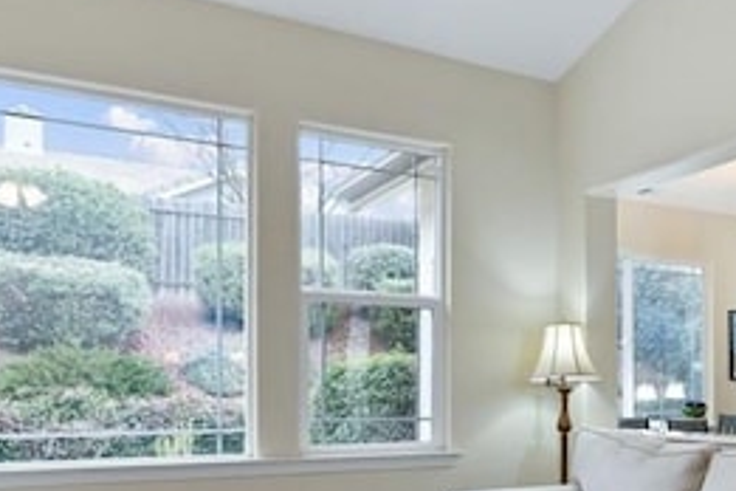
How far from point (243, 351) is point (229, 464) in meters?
0.49

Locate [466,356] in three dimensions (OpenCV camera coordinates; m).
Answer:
(0.49, 0.55, 4.00)

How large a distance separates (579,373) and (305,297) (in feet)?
4.31

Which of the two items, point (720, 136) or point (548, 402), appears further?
point (548, 402)

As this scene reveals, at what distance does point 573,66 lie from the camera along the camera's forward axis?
4324 mm

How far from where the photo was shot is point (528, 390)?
13.5ft

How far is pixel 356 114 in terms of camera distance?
3977mm

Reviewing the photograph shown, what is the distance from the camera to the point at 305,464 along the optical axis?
3.61 meters

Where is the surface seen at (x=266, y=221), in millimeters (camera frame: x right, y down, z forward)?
(-404, -80, 3754)

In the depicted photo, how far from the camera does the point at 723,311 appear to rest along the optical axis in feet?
20.0

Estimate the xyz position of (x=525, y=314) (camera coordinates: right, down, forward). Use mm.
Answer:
(815, 353, 4173)

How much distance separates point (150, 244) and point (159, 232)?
0.20 ft

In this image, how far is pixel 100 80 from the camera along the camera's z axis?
361cm

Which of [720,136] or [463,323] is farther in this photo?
[463,323]

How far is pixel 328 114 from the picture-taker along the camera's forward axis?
3.93 metres

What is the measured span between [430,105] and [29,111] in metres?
1.67

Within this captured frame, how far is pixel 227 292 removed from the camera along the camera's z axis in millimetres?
3708

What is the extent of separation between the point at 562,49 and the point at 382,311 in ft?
5.20

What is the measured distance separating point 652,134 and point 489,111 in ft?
2.91

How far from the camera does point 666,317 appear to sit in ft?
19.5
